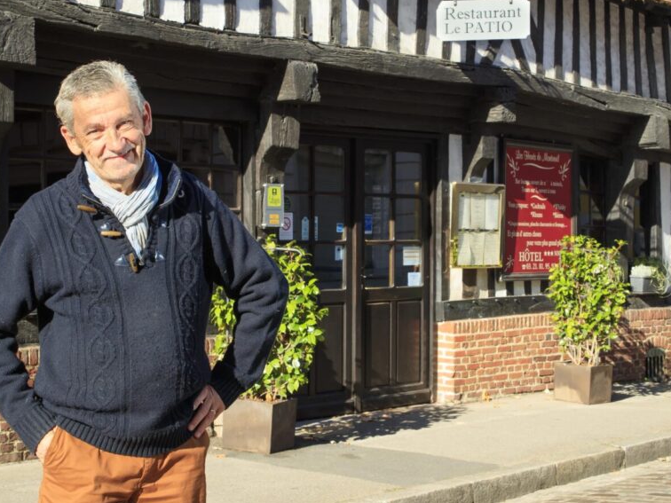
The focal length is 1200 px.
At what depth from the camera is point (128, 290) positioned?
9.86 ft

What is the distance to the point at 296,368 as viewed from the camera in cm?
822

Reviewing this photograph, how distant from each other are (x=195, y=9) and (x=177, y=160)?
3.90ft

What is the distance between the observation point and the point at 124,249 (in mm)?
3025

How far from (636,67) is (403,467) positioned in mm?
6689

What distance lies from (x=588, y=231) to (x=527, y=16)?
4038 millimetres

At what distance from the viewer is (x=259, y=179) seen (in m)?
9.24

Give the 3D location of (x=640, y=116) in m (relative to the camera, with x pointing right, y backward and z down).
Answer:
(3.26, -12.79, -1.44)

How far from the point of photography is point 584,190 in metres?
13.1

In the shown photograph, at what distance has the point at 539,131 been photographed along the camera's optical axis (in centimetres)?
1207

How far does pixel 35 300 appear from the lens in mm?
3067

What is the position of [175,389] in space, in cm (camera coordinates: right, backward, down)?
(-40, -304, 34)

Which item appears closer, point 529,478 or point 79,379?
point 79,379

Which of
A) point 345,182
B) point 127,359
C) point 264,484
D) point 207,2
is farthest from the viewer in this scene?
point 345,182

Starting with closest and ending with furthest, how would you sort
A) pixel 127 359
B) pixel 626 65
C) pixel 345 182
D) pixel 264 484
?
1. pixel 127 359
2. pixel 264 484
3. pixel 345 182
4. pixel 626 65

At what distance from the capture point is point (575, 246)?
11.4 meters

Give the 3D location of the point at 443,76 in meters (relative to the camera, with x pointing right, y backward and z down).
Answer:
(0.92, -10.22, -1.49)

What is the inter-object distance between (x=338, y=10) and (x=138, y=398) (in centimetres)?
683

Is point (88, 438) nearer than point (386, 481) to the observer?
Yes

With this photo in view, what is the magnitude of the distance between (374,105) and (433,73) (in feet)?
1.86

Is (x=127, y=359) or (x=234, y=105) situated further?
(x=234, y=105)

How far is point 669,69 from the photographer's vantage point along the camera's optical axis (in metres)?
13.3

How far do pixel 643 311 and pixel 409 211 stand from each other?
3.74m
